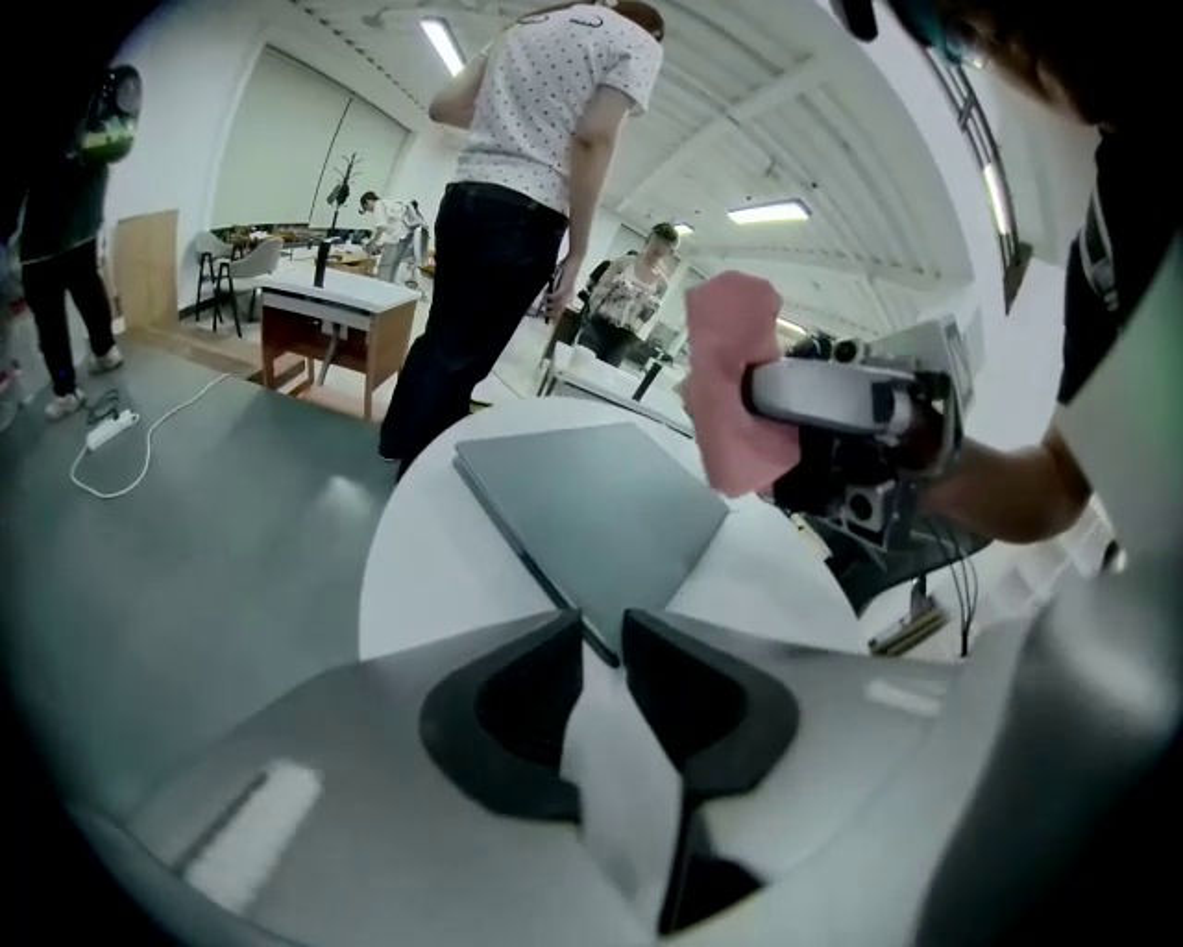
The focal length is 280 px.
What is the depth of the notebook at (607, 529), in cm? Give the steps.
True size ≈ 15.7 cm
Edges: (506, 437), (676, 591)
Apparent size = sqrt((676 - 506)^2 + (591 - 437)^2) = 229 px
Distance from the camera = focal length * true size / apparent size = 280 * 15.7 / 229 = 19.2 cm
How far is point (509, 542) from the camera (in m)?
0.146
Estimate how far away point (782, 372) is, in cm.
10.3
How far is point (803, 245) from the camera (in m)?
2.377
